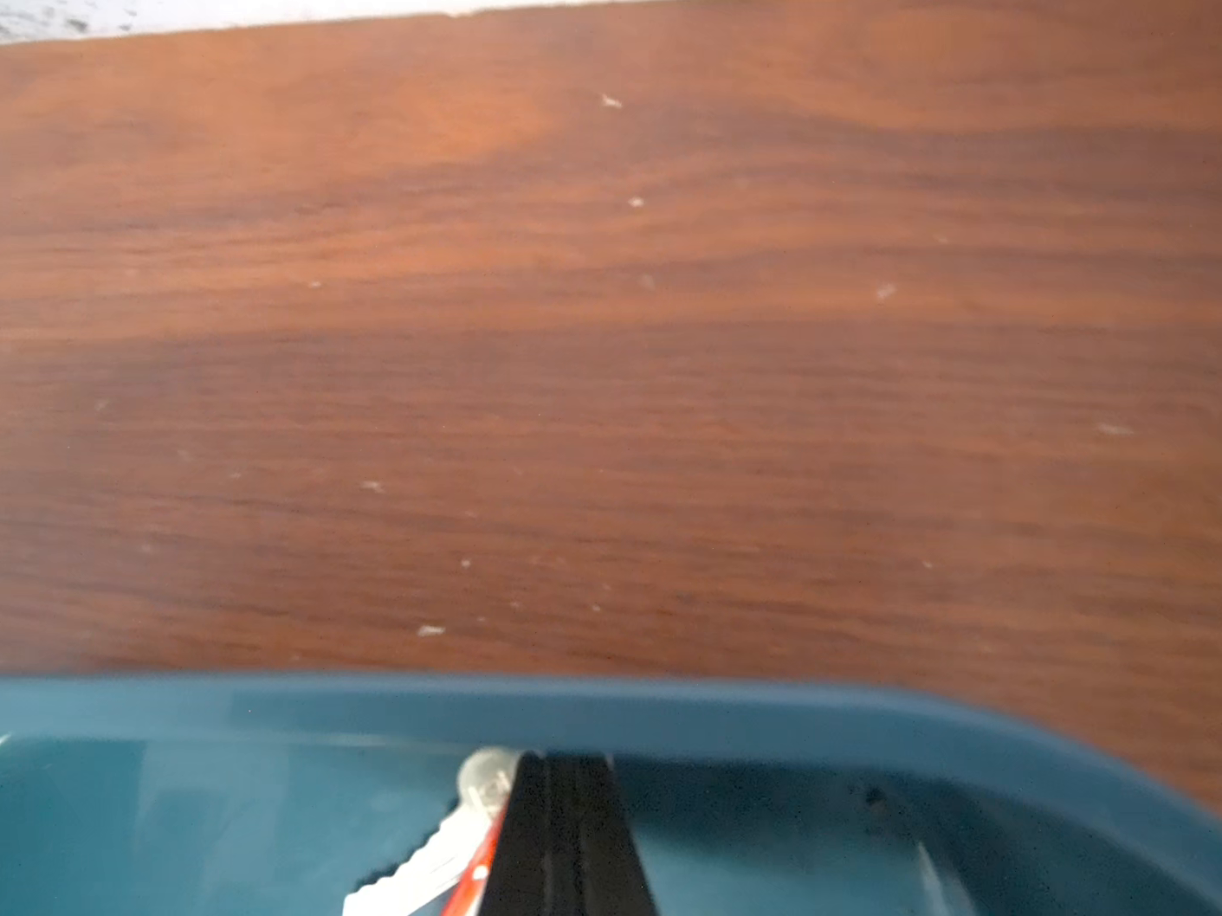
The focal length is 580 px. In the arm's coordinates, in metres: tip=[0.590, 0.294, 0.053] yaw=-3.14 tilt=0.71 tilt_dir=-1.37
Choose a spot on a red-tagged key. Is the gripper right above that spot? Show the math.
Red-tagged key: at (398, 893)
Spot straight below the gripper: (553, 761)
Offset right in the image ≈ -0.030 m
Offset up in the image ≈ -0.023 m
Image right, in the arm's axes = (cos(yaw), sin(yaw)) = (cos(-3.14), sin(-3.14)) = (-1.000, -0.002)
Image up, in the arm's axes = (-sin(yaw), cos(yaw)) = (0.002, -1.000)
Move = offset right × image right + offset up × image up = -0.030 × (-1.000, -0.002) + (-0.023) × (0.002, -1.000) = (0.030, 0.023) m
Target = tip + move = (0.590, 0.294) + (0.030, 0.023) = (0.620, 0.317) m
Length of the move = √(0.030² + 0.023²) = 0.038 m
Lined up (within 0.02 m)? 0.038 ≥ 0.02, so no
